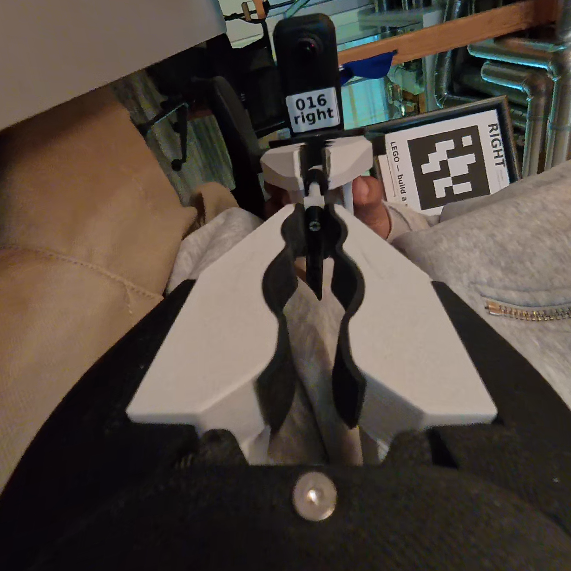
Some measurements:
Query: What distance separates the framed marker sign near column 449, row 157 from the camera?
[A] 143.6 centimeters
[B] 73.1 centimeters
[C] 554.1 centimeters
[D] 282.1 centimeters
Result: B
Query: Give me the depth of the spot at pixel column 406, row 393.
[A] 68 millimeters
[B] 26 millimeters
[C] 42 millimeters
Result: A
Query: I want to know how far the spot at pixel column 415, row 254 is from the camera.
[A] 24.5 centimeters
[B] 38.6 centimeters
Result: A
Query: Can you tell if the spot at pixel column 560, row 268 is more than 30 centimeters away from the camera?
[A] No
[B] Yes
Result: A
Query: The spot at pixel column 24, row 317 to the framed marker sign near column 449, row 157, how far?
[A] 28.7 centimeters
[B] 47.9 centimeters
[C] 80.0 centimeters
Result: C
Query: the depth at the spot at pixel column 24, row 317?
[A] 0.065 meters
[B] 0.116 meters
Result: B
